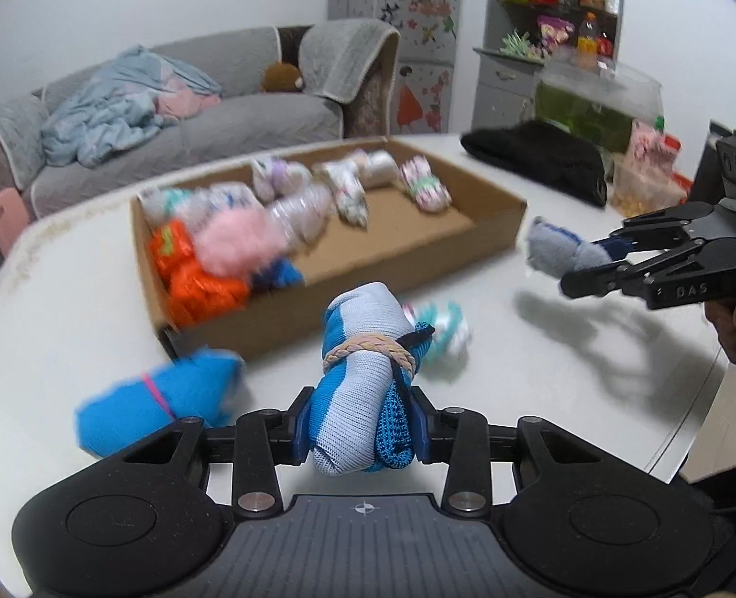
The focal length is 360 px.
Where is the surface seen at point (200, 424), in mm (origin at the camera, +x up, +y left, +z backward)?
(-37, 50, -93)

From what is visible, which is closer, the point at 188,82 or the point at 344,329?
the point at 344,329

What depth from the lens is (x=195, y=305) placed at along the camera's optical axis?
212 millimetres

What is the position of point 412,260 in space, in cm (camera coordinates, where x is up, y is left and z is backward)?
(2.8, -3.3, -26.3)

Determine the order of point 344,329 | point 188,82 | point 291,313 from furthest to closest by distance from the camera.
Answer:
point 188,82 > point 291,313 > point 344,329

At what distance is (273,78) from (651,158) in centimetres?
150.2

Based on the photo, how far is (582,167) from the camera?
0.46 m

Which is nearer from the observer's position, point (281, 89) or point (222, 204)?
point (222, 204)

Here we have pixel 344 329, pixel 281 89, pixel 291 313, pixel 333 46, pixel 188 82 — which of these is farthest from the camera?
pixel 281 89

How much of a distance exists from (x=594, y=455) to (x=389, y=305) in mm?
112

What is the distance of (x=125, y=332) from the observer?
22.8 cm

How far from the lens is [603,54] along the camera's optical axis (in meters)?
0.92

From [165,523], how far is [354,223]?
315mm

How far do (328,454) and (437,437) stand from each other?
0.125 ft

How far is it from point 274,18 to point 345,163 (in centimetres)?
165.3

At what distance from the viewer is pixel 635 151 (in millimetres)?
472

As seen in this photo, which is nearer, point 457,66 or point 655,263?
point 655,263

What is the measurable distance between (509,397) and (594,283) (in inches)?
3.64

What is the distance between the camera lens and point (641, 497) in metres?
0.05

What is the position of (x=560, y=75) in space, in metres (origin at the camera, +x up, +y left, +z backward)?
(0.460, -0.392, -0.547)

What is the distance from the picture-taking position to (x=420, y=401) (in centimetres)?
12.5

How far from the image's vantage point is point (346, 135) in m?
1.27

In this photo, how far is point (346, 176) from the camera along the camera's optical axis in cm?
35.5
